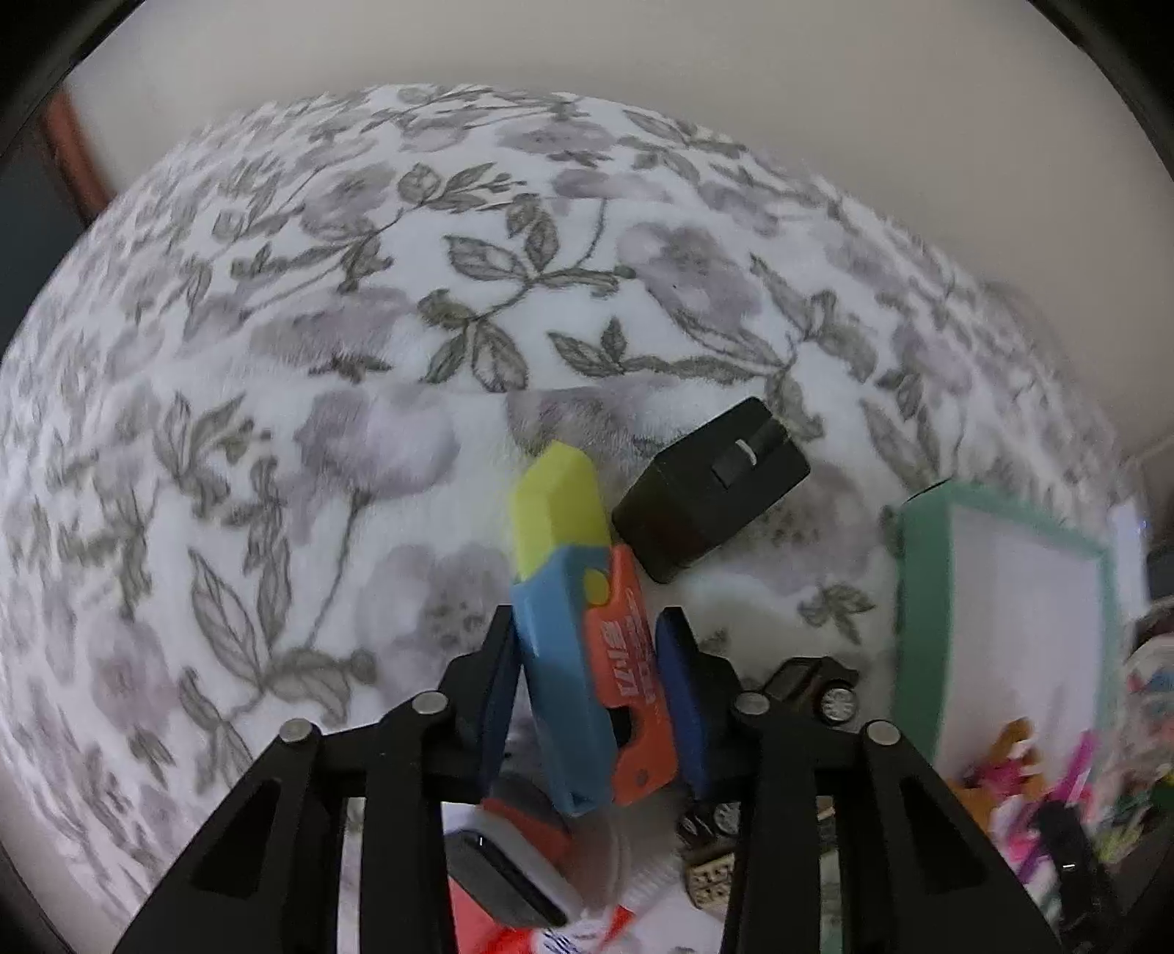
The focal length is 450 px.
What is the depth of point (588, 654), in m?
0.100
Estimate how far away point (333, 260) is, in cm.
17.7
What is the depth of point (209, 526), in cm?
13.3
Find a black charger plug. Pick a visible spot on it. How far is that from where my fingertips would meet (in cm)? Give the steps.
Where the fingertips would meet: at (584, 622), depth ~ 13.1 cm
Black charger plug: at (712, 491), depth ~ 10.4 cm
Forward = object depth - fingertip depth = 10.4 - 13.1 = -2.7 cm
Right of the fingertips ~ 3.0 cm
Down from the fingertips ~ -3.8 cm
Distance = sqrt(forward**2 + right**2 + down**2) = sqrt((-2.7)**2 + 3.0**2 + (-3.8)**2) = 5.5 cm
